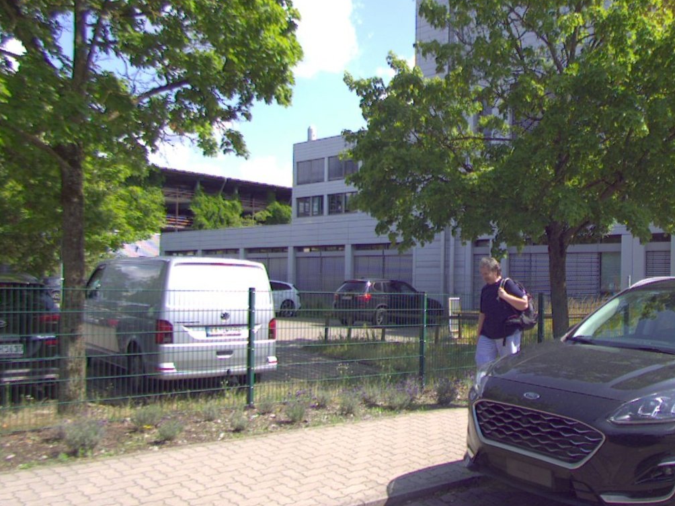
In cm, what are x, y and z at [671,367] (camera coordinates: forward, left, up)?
(383, -204, -67)

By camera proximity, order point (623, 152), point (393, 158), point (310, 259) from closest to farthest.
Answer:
point (623, 152) < point (393, 158) < point (310, 259)

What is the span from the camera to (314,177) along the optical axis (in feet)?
223

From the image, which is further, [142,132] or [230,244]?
[230,244]

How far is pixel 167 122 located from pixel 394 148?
6841 millimetres

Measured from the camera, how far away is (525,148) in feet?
36.4

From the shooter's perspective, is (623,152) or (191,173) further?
(191,173)

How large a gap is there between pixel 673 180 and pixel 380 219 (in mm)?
6118

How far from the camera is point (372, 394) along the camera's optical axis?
25.3ft

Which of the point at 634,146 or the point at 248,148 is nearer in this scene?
the point at 248,148

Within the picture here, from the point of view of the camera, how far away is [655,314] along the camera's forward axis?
5820mm

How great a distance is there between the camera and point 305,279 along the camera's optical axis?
126ft

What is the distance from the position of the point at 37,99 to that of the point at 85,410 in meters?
3.36

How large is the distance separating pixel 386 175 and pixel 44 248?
15419 mm

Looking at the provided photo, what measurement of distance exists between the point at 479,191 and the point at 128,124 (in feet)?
21.5

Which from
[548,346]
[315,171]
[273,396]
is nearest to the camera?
[548,346]

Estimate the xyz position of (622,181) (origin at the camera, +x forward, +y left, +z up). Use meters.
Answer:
(13.53, -6.03, 1.47)

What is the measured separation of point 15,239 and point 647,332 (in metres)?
23.4

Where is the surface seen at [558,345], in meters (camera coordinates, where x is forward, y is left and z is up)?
(4.78, -1.65, -0.66)

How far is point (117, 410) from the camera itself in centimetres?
904

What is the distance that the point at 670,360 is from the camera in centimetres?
385

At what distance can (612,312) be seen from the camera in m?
5.45

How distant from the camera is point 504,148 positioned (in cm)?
1152
